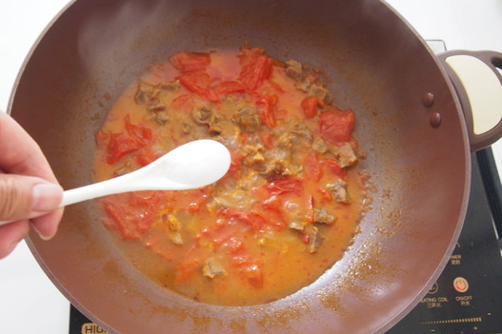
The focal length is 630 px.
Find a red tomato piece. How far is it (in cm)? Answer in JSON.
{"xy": [127, 141], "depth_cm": 39.7}
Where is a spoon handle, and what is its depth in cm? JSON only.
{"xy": [81, 194], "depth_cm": 29.7}
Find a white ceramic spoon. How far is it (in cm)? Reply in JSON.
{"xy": [157, 174], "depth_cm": 32.5}
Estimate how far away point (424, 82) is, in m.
0.371
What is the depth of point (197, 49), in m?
0.432
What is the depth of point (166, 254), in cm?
37.4
